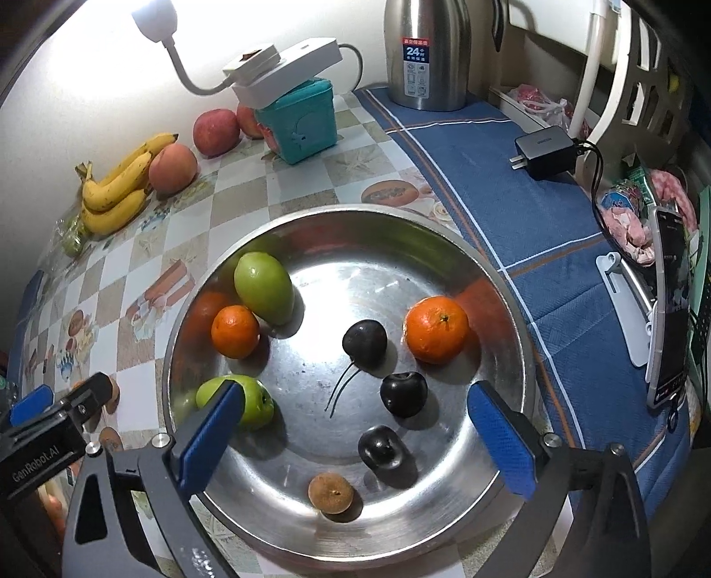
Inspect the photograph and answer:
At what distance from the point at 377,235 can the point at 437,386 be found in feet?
0.369

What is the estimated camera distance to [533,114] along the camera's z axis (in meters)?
0.295

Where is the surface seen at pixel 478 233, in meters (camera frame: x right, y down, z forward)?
(0.106, -0.062, 0.208)

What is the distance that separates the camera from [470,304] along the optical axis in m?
0.168

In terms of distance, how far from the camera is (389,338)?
18.0 cm

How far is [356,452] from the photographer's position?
0.495 feet

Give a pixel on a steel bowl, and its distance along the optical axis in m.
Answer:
(445,236), 0.169 m

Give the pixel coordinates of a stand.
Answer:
[625,313]

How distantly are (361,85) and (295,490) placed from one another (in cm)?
55.0

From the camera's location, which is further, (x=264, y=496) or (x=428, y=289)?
(x=428, y=289)

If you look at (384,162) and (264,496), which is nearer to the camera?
(264,496)

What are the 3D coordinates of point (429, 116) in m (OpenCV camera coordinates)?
(0.105, -0.264, 0.303)

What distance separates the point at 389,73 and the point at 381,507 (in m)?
0.505

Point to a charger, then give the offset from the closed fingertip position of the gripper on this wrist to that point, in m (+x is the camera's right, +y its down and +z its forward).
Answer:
(547, 151), offset (0.203, -0.199, 0.070)

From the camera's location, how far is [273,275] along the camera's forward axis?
17.3 centimetres

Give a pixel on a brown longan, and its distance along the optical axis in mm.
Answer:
[331,492], 122 mm

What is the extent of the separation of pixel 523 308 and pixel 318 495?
0.611 ft

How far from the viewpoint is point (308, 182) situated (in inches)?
10.14

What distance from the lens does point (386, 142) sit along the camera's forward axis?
0.276 m

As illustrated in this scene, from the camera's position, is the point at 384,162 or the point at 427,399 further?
the point at 384,162

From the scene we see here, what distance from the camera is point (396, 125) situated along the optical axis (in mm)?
295
